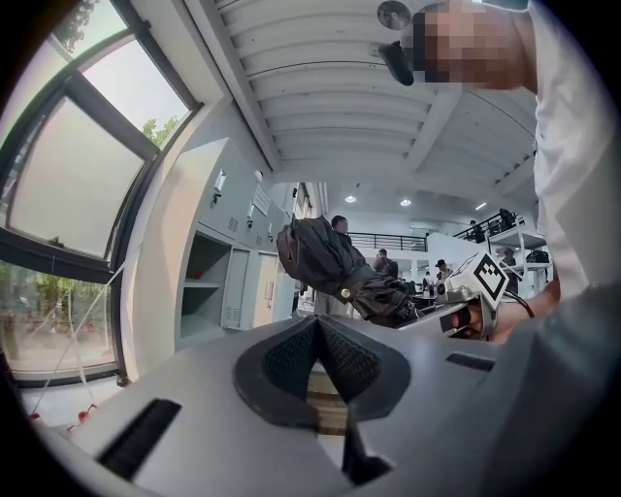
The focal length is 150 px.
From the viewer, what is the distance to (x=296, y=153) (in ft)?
6.53

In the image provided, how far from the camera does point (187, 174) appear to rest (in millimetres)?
577

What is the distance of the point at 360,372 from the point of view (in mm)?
61

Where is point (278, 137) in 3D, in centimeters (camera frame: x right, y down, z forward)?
(-45.3, -150.4, 172.0)

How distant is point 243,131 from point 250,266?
156.0 centimetres

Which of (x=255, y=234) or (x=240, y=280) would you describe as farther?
(x=255, y=234)

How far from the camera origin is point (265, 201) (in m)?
1.07

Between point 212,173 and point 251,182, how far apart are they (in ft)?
1.09

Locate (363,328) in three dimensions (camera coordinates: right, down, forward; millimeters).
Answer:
(31, 50, 80)

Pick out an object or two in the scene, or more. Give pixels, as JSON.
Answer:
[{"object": "umbrella", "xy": [334, 268]}]

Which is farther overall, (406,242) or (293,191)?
(406,242)

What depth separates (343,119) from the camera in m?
1.38

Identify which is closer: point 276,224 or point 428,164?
point 276,224

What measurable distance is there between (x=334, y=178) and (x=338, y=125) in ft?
2.37

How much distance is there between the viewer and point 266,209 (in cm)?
110.1

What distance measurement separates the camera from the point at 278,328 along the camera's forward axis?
0.279 feet

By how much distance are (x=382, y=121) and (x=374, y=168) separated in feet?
2.21

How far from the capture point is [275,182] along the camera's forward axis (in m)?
2.33
